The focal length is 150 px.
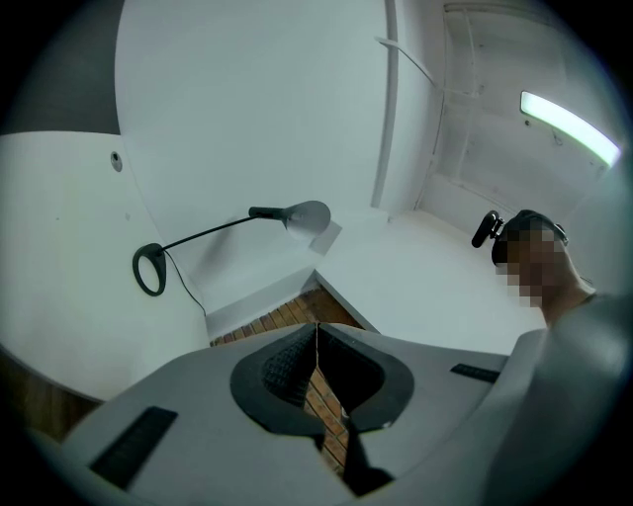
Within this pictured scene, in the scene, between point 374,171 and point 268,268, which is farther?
point 374,171

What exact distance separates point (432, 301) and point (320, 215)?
748mm

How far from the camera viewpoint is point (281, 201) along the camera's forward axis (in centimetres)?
66.2

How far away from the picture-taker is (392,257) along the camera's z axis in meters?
0.926

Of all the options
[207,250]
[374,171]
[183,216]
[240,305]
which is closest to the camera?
[183,216]

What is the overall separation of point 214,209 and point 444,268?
53.18 inches

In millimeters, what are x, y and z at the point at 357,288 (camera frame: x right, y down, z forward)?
(218, 191, 751)

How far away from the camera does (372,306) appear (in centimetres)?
66.5

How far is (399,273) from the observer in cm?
81.8

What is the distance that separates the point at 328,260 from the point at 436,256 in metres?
0.820

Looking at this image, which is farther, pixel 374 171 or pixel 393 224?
pixel 393 224

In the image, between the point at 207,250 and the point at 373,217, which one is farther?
the point at 373,217

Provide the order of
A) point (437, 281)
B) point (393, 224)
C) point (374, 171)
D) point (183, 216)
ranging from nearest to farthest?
1. point (183, 216)
2. point (437, 281)
3. point (374, 171)
4. point (393, 224)

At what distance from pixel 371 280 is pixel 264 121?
88.4cm

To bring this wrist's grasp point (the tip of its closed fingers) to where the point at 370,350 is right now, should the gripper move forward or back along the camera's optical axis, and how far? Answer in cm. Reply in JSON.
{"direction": "back", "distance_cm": 4.5}

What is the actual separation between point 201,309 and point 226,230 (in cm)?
37.6

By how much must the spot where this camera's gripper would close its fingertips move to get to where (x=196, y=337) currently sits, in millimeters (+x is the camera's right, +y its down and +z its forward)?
(-423, 246, 282)

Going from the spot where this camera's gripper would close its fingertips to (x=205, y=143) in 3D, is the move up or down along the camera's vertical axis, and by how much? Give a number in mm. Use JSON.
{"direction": "up", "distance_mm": 410}

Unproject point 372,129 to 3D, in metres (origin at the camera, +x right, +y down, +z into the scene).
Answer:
(0.338, -0.731, 0.712)

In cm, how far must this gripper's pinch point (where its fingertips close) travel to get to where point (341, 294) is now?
64.6

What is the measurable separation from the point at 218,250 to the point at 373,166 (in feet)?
3.425

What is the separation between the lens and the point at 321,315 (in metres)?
0.772

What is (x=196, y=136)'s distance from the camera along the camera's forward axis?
32.8 centimetres

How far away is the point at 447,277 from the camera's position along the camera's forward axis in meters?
0.774

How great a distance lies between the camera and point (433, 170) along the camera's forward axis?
124.6cm

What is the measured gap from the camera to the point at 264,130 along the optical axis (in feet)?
1.467

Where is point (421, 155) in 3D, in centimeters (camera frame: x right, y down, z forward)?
(98.6, -89.7, 106.9)
